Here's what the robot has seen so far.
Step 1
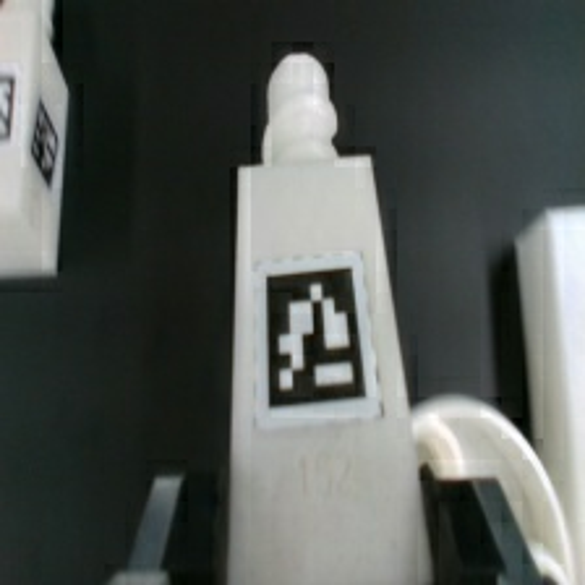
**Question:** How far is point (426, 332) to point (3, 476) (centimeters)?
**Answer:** Looks like 22.7 centimeters.

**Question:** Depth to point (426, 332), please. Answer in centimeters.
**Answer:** That's 22.6 centimeters.

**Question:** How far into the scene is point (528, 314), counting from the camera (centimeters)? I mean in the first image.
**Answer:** Point (528, 314) sits about 22.0 centimeters away.

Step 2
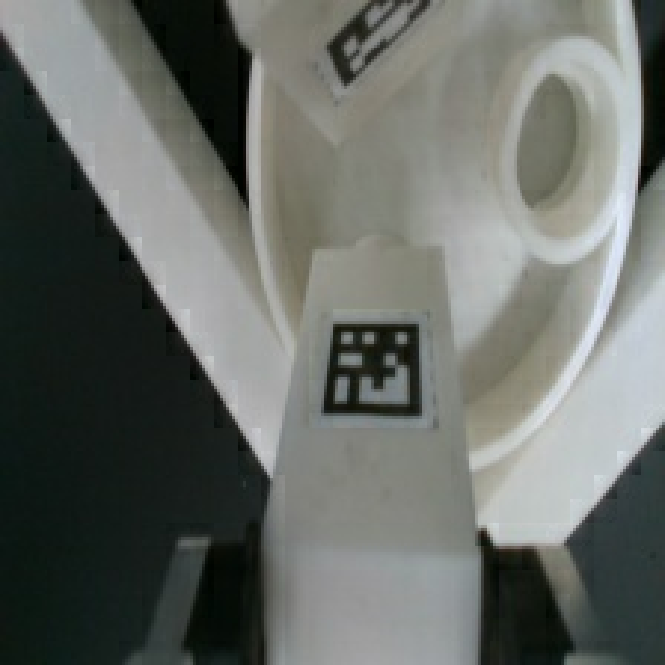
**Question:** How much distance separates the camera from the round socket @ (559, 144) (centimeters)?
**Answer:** It's 13.9 centimeters away.

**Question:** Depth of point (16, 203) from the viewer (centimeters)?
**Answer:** Maybe 16.9 centimeters.

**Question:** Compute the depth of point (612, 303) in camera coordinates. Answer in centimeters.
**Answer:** About 13.0 centimeters from the camera.

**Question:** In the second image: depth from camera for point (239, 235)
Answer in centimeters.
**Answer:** Point (239, 235) sits about 14.2 centimeters away.

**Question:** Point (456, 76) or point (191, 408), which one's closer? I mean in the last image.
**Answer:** I'd say point (456, 76).

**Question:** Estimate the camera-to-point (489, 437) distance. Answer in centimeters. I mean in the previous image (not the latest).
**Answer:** About 19.7 centimeters from the camera.

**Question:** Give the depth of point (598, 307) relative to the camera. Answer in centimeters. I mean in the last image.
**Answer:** I'd say 12.4 centimeters.

